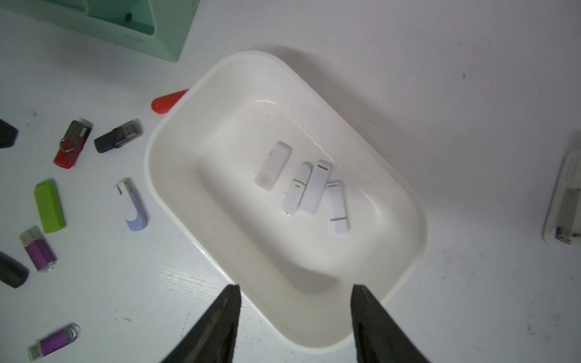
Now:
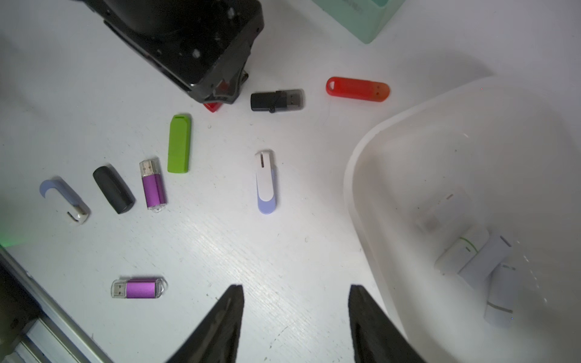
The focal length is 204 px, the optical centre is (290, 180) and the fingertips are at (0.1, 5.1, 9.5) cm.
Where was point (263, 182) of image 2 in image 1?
[128, 206]
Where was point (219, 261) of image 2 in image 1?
[117, 287]
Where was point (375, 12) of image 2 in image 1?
[155, 39]
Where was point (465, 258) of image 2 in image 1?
[298, 194]
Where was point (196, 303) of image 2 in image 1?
[109, 331]
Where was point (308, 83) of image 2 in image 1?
[140, 112]
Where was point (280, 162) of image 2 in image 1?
[139, 184]
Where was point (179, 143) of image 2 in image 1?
[47, 205]
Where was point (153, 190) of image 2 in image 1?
[39, 254]
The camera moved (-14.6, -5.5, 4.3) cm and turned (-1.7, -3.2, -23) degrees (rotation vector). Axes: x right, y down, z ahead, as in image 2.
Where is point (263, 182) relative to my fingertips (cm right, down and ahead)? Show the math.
Same point in image 1: (128, 206)
Lens distortion: small
Without the rotation = (128, 206) rotated by (1.7, 3.2, 23) degrees = (149, 139)
Disparity in x = 149 - 263 = -114 px
Pixels from centre = 149 - 290 = -141 px
Depth = (focal length * move right - pixels from centre * move ahead) / disparity = (204 * (-14.6) - (-141) * 4.3) / (-114) = (-2978.4 - (-606.3)) / (-114) = -2372.1 / (-114) = 20.8 cm
Right of the camera = (x - centre x) * depth / focal length = (263 - 290) * 20.8 / 204 = -2.8 cm
Down from the camera = (y - centre y) * depth / focal length = (182 - 180) * 20.8 / 204 = 0.2 cm
From the fingertips = (right, down, depth) - fingertips = (-2.8, 0.2, 20.8) - (0.1, 5.1, 9.5) = (-2.9, -4.9, 11.3) cm
Is that point where the fingertips would close? no
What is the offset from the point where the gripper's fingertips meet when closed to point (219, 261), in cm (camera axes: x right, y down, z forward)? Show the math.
Same point in image 1: (117, 287)
Lens distortion: small
Without the rotation = (117, 287) rotated by (1.7, 3.2, 23) degrees = (112, 206)
Disparity in x = 112 - 219 = -107 px
Pixels from centre = 112 - 290 = -178 px
Depth = (focal length * move right - pixels from centre * move ahead) / disparity = (204 * (-14.6) - (-178) * 4.3) / (-107) = (-2978.4 - (-765.4)) / (-107) = -2213 / (-107) = 20.7 cm
Right of the camera ≈ -7.3 cm
Down from the camera ≈ 7.7 cm
From the fingertips = (right, down, depth) - fingertips = (-7.3, 7.7, 20.7) - (0.1, 5.1, 9.5) = (-7.4, 2.6, 11.2) cm
Is that point where the fingertips would close? no
